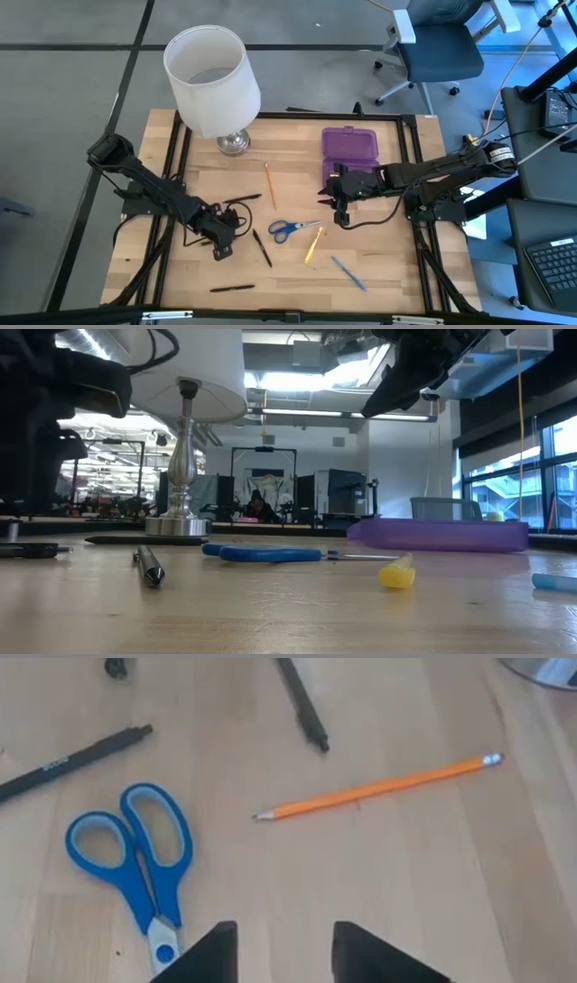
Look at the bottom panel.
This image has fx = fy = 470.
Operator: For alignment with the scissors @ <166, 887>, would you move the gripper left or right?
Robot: Left.
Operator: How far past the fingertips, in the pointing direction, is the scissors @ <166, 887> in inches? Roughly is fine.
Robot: Around 7 inches.
